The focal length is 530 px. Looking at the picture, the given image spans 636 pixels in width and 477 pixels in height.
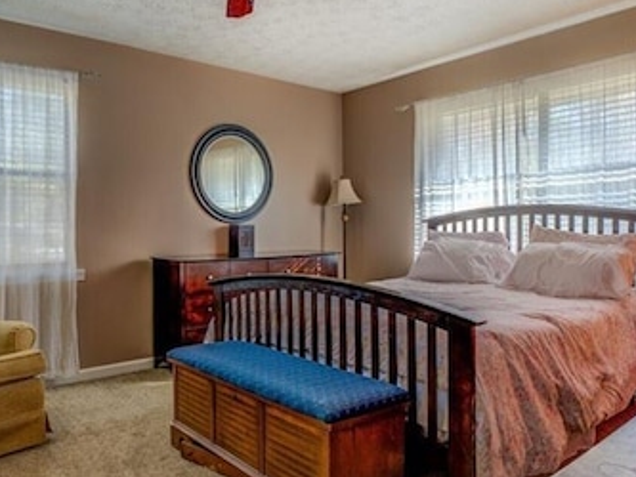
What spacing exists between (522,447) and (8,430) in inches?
94.4

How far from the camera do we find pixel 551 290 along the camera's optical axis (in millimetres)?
3391

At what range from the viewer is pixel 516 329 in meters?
2.40

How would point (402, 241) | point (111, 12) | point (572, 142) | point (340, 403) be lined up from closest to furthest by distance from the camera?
1. point (340, 403)
2. point (111, 12)
3. point (572, 142)
4. point (402, 241)

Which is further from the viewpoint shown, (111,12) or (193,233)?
(193,233)

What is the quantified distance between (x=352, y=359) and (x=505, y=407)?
0.71 metres

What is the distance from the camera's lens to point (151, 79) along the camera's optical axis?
167 inches

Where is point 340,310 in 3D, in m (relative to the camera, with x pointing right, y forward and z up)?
(0.09, 2.52, -0.33)

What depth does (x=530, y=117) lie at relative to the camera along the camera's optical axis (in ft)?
13.9

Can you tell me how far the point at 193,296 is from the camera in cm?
410

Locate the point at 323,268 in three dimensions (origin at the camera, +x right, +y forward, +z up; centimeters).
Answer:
(2, 493, -26)

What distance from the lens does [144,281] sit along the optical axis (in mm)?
4288

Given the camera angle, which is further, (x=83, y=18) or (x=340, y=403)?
(x=83, y=18)

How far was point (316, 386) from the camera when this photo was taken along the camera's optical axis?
2.13 meters

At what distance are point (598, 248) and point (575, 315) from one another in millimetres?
870

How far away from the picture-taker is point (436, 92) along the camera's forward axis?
4.88 meters

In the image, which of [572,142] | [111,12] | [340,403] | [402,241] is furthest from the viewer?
[402,241]

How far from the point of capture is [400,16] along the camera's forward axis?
3.72 metres

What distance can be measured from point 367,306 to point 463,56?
2943 mm

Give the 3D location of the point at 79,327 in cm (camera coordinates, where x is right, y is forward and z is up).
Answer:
(-185, 390, -68)

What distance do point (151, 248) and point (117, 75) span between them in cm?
144

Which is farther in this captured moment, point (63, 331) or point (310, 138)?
point (310, 138)

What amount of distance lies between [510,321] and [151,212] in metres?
2.94
